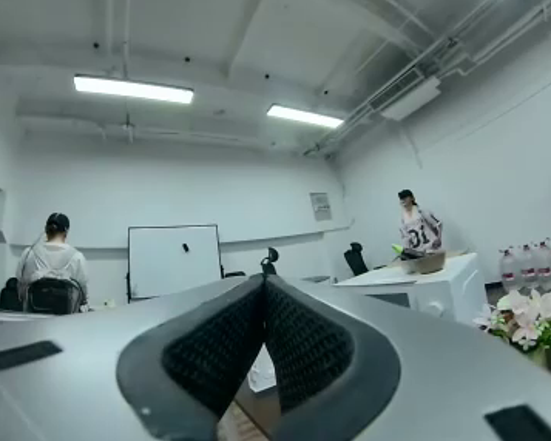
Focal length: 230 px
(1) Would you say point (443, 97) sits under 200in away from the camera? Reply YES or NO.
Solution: YES
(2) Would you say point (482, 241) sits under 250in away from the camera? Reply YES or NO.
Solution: YES
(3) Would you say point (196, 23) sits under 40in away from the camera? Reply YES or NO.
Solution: NO
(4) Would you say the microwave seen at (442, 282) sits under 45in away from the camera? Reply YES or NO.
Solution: YES
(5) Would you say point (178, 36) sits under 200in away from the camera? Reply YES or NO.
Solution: YES
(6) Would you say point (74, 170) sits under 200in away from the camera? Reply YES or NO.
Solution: YES
